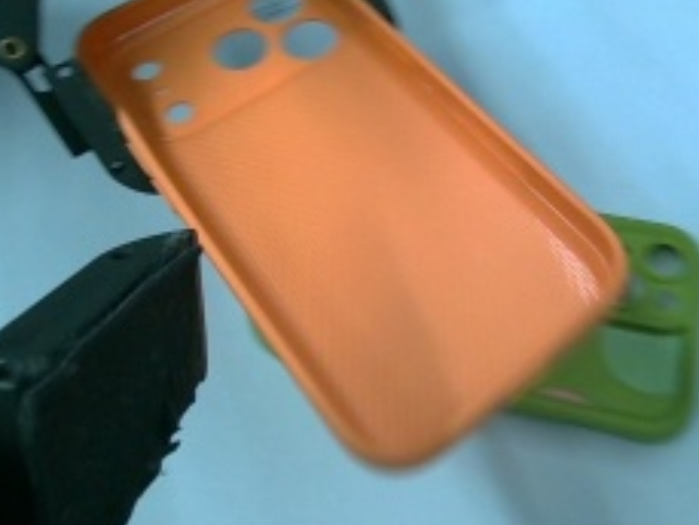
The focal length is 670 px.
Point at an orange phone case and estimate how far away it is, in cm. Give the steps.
Location: (419, 264)
Edge pixels: (221, 270), (463, 94)
Size in the image = √((463 - 221)² + (270 - 94)²) = 299 px
Real size ≈ 7.7 cm
Distance = focal length · real size / size in the image = 670 · 7.7 / 299 = 17.3 cm
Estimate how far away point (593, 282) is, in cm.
15.1
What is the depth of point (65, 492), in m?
0.061
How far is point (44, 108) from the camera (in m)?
0.165
